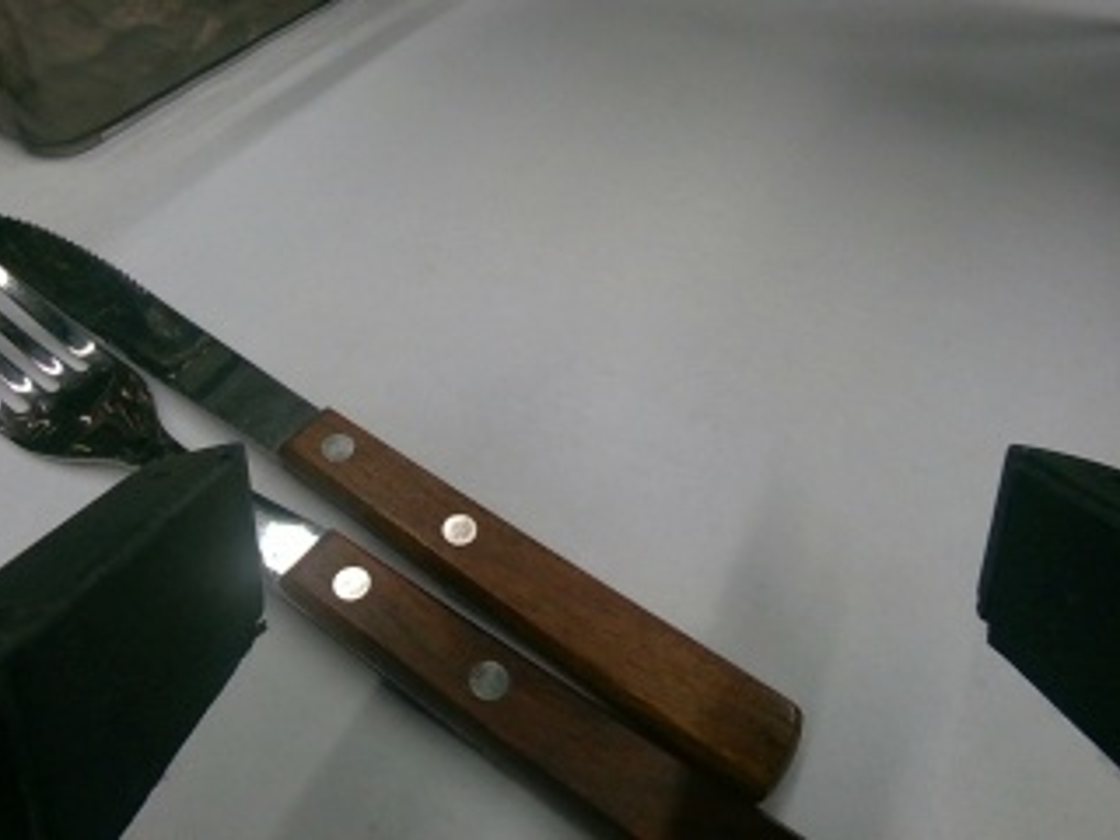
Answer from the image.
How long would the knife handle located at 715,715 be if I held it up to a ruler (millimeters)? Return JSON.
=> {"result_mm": 97}
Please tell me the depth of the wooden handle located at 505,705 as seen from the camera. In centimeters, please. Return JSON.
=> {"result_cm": 11.1}
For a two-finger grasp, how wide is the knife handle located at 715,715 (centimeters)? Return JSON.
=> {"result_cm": 1.3}
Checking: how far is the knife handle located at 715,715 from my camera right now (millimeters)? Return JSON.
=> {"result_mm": 112}
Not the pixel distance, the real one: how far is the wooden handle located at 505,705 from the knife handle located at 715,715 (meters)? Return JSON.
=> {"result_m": 0.031}
